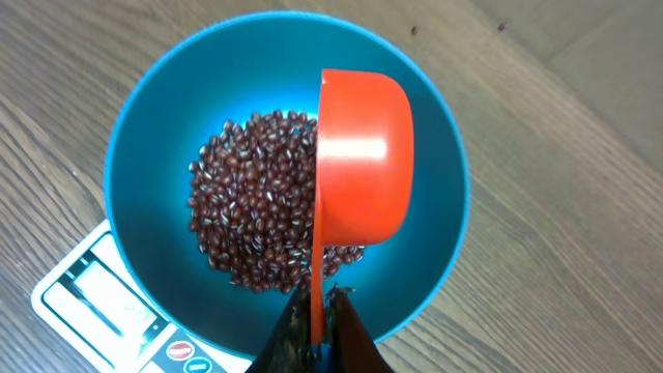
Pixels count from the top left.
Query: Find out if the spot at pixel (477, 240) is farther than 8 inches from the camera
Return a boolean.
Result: true
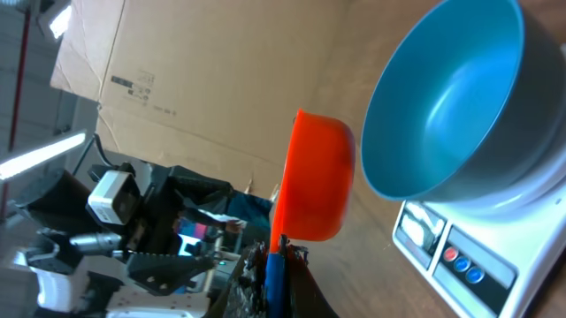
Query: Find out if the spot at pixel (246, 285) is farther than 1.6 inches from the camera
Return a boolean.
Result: true
